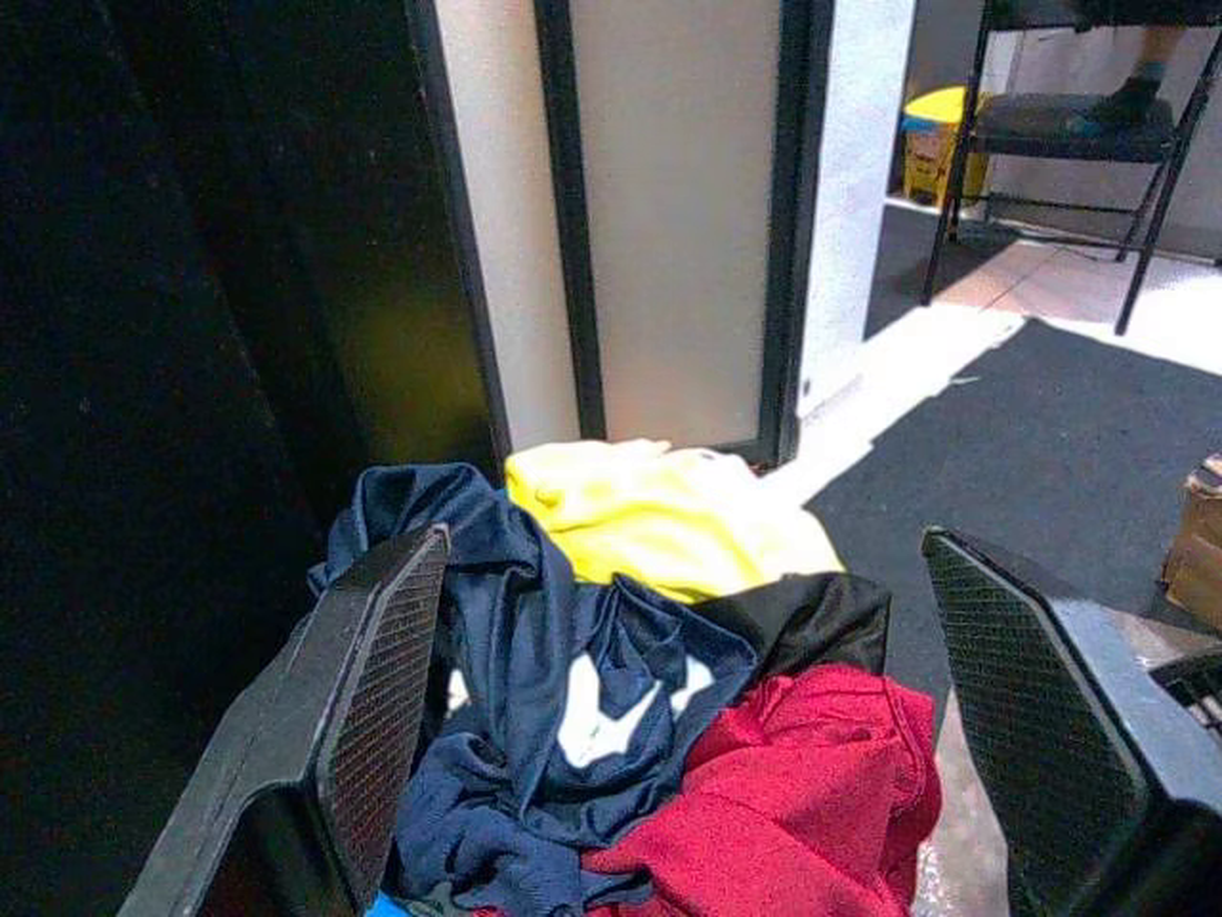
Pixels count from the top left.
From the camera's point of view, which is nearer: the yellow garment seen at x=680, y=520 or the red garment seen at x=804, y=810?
The red garment.
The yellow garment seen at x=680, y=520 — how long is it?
20.1 centimetres.
